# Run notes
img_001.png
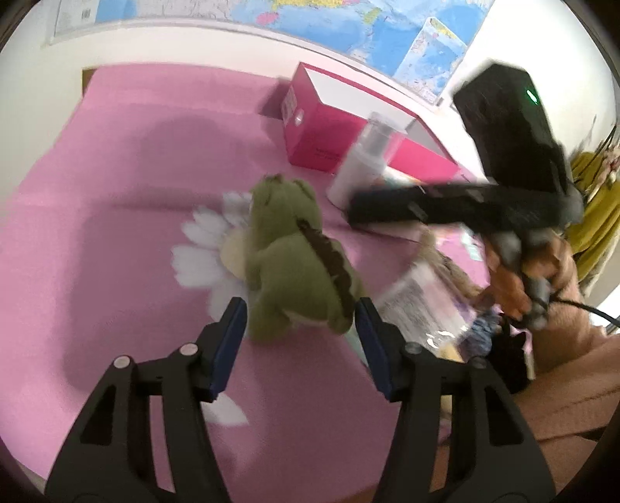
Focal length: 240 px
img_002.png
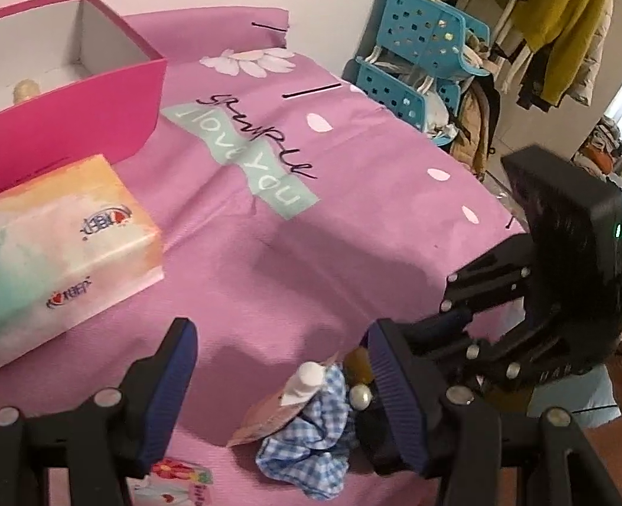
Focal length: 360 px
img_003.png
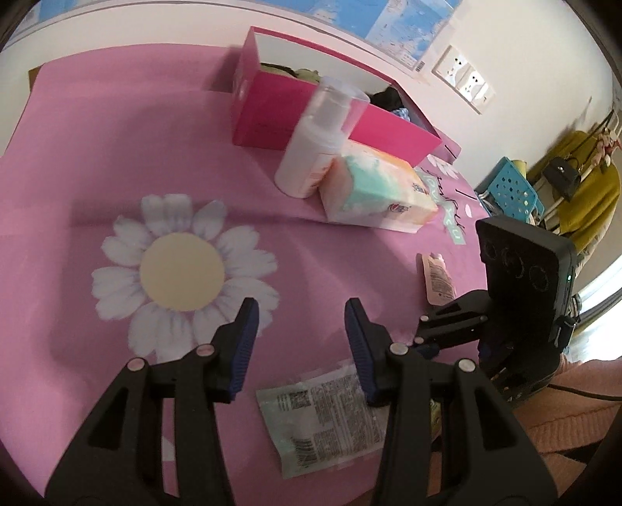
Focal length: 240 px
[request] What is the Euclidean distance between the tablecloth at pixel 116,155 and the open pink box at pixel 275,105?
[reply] around 17 centimeters
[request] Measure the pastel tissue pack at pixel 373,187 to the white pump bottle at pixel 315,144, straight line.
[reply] around 6 centimeters
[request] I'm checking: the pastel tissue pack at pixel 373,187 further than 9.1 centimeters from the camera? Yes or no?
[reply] yes
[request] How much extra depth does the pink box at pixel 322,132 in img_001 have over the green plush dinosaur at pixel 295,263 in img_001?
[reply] around 13 centimeters
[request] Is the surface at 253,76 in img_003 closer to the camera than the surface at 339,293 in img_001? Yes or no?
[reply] no
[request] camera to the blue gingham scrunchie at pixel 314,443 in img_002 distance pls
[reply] around 17 centimeters
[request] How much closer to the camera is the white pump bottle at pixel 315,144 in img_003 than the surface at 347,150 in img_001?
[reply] 10 centimeters
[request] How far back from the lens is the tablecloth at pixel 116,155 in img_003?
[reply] around 17 centimeters
